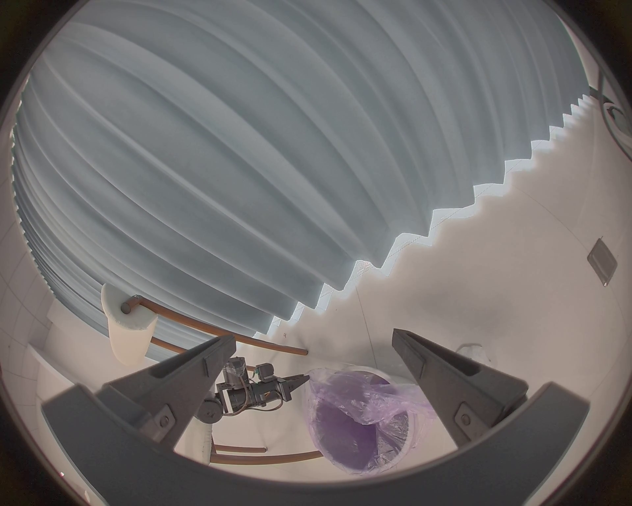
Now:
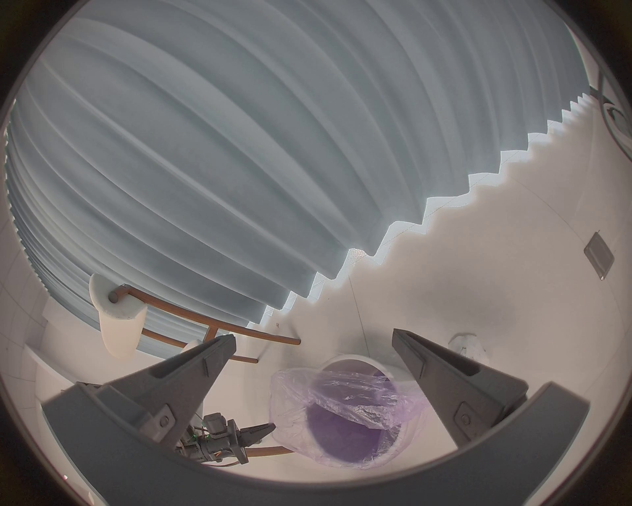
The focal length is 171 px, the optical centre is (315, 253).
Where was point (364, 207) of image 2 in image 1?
[370, 220]
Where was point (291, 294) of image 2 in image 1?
[299, 304]
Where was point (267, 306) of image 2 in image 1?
[274, 317]
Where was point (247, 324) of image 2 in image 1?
[254, 334]
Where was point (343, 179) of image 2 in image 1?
[350, 193]
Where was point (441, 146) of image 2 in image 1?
[445, 159]
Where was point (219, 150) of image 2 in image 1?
[230, 166]
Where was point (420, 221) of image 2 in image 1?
[426, 233]
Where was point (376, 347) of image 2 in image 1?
[383, 357]
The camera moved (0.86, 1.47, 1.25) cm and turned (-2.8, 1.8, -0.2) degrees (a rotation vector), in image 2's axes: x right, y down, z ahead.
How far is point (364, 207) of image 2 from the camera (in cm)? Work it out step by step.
Match in image 1: (370, 220)
Lens distortion: small
Without the rotation = (370, 220) rotated by (2.8, -1.8, 0.2) degrees = (365, 212)
Shift in y = 212 - 207 = 5 px, too small to triangulate
Estimated depth ≈ 57.0 cm
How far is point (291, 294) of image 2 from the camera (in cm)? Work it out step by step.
Match in image 1: (299, 304)
Lens distortion: small
Without the rotation = (299, 304) rotated by (2.8, -1.8, 0.2) degrees = (294, 295)
Shift in x = 294 - 291 = 3 px, too small to triangulate
Estimated depth ≈ 85.1 cm
